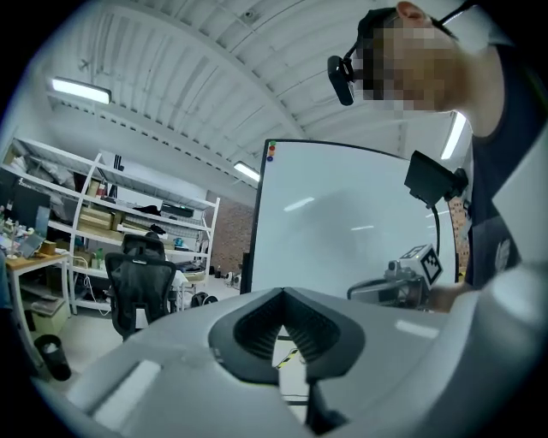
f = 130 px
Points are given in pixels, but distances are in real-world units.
distance from the spot at x=259, y=221 to the spot at x=317, y=257 is roughly 25 cm
Given the spot at x=360, y=172 and the spot at x=241, y=204, the farther one from the lens is the spot at x=241, y=204.
For the spot at x=317, y=257 versus the spot at x=235, y=274, the deeper object is the spot at x=235, y=274.
From where the picture was taken, the spot at x=204, y=301 is about 150 cm away.
The distance between the lens and the spot at x=259, y=221 is 50 cm.
The distance between the camera and the spot at x=193, y=203 comes out to 191 cm.
